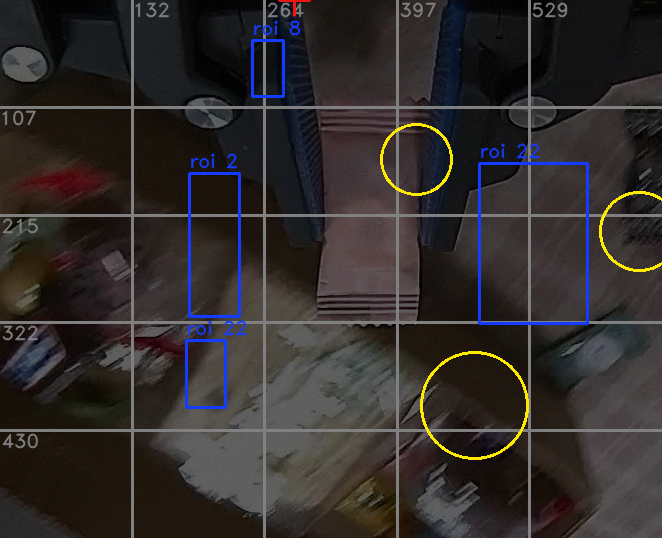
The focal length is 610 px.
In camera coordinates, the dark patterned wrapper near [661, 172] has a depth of 197 millimeters.
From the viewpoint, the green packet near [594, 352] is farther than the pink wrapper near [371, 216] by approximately 120 millimeters.
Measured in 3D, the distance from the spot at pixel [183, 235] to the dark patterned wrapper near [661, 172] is 172 millimeters.
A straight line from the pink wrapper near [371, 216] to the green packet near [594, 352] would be 165 millimeters long.
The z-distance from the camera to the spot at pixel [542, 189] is 215 millimeters.
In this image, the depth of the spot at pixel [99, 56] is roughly 76 millimeters.
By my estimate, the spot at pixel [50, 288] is 220 millimeters from the camera.
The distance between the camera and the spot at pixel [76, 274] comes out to 205 millimeters.
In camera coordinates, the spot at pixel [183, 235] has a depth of 214 millimeters.
